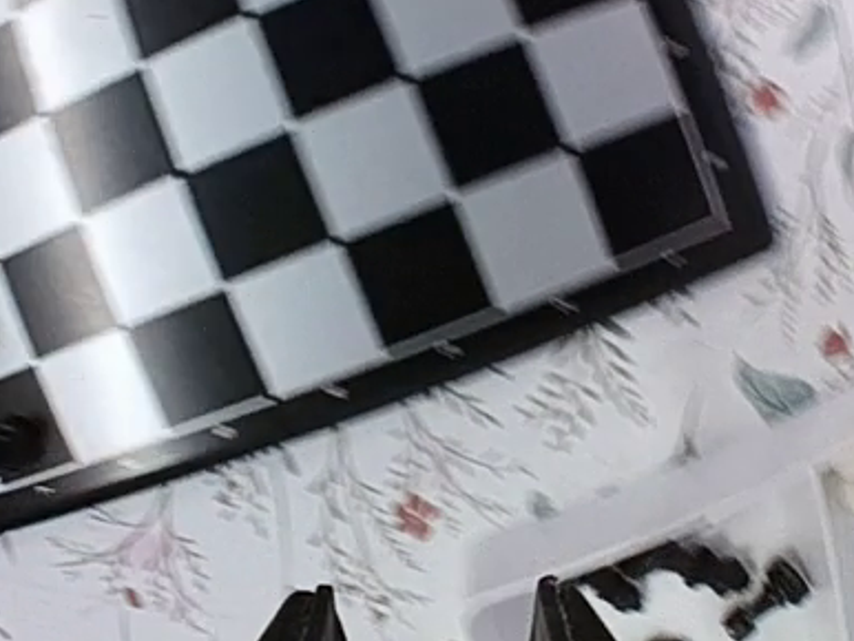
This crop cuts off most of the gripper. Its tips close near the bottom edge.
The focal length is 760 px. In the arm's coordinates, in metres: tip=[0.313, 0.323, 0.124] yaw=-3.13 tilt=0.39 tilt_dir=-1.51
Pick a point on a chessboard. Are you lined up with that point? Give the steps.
Chessboard: pixel (244, 71)
Where the gripper would land: (436, 398)
Offset right in the image ≈ -0.047 m
Offset up in the image ≈ 0.090 m
Image right, in the arm's axes = (cos(yaw), sin(yaw)) = (cos(-3.13), sin(-3.13)) = (-1.000, -0.012)
Image up, in the arm's axes = (-sin(yaw), cos(yaw)) = (0.012, -1.000)
Move = offset right × image right + offset up × image up = -0.047 × (-1.000, -0.012) + 0.090 × (0.012, -1.000) = (0.048, -0.089) m
New position = tip + move = (0.313, 0.323) + (0.048, -0.089) = (0.361, 0.234) m
Distance to move = √(0.048² + (-0.089)²) = 0.101 m
Lined up (within 0.02 m)? 0.101 ≥ 0.02, so no
